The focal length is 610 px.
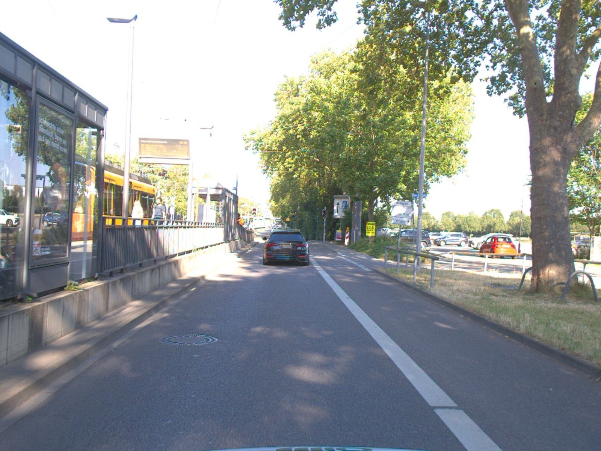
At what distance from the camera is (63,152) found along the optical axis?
758cm

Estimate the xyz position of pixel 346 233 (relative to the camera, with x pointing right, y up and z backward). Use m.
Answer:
(3.87, -0.68, -51.45)

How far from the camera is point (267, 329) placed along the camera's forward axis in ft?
29.1

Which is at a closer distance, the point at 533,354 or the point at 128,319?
the point at 533,354

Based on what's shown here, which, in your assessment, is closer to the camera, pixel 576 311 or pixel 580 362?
pixel 580 362

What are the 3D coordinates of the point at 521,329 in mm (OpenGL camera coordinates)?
(3142, -1418, -8695)

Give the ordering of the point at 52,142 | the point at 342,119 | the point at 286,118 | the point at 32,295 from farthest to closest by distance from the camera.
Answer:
the point at 286,118 → the point at 342,119 → the point at 52,142 → the point at 32,295

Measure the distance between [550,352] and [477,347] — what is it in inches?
34.3

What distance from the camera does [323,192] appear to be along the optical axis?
65.3 metres

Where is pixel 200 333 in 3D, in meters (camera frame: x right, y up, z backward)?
(-1.41, -1.45, -8.50)

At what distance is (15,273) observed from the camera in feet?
21.2

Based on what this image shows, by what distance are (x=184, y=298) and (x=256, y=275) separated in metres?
5.88

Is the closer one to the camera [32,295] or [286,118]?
[32,295]

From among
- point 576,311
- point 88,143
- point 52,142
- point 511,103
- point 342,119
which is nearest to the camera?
point 52,142

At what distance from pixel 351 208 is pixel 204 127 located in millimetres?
30963

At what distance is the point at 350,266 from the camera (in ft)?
77.3

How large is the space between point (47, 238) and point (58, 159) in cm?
102

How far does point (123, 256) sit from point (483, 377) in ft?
22.0

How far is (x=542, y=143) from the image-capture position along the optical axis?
14.2 meters

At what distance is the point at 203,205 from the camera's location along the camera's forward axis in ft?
84.9

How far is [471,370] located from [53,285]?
5.04m

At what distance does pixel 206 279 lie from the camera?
56.5ft

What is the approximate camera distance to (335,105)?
38.9 m
